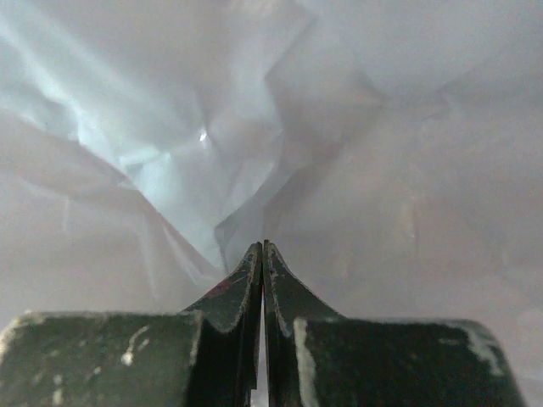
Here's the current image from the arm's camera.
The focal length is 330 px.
The surface at (447, 359) is at a depth of 0.031 meters.
The depth of the surface at (266, 275) is 0.108 meters.
When the surface at (293, 262) and the surface at (243, 317) are compared by distance to the camera, the closer is the surface at (243, 317).
The estimated depth of the surface at (476, 356) from the camera is 0.031 meters.
Weighing the surface at (208, 284) against the surface at (417, 339) for camera distance, the nearer is the surface at (417, 339).
A string stretched from the surface at (293, 262) to the surface at (208, 284) would measure 0.060 meters.
A string stretched from the surface at (447, 359) to the surface at (476, 356) would measure 0.003 meters.
